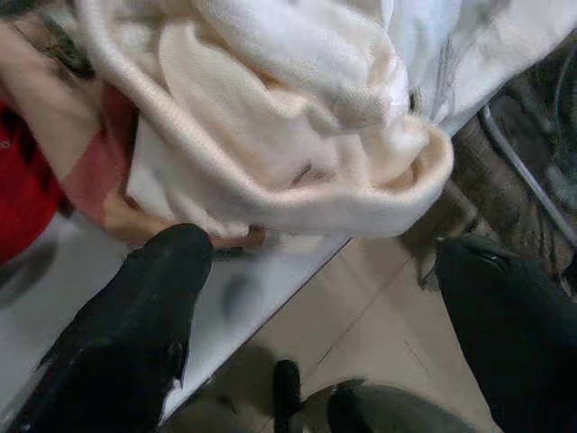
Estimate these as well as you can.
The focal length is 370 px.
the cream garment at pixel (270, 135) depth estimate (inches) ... 4.1
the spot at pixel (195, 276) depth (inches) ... 3.4
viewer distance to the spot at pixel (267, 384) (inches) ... 33.9
